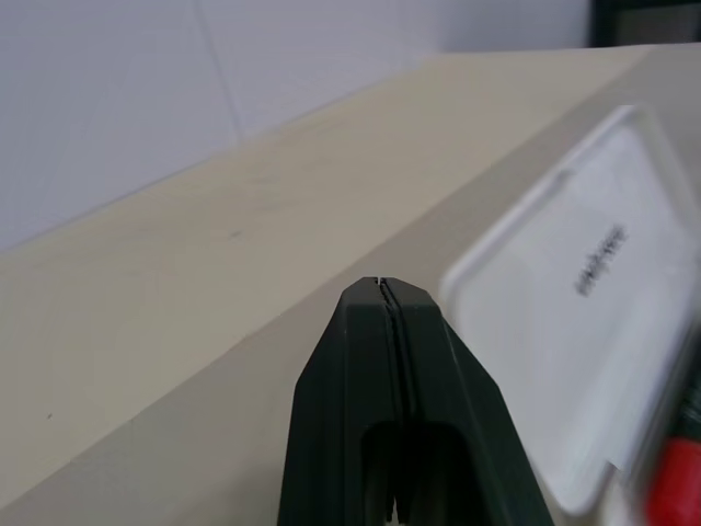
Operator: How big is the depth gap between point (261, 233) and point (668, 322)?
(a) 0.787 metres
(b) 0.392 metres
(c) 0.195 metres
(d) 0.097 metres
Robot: (c)
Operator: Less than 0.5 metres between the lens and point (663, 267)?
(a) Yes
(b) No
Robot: (a)
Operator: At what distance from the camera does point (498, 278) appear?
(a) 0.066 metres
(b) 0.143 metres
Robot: (b)
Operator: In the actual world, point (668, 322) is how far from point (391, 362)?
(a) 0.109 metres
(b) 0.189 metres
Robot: (b)
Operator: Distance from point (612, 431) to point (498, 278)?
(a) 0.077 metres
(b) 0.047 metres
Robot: (a)
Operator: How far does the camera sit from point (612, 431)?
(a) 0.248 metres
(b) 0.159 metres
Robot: (b)
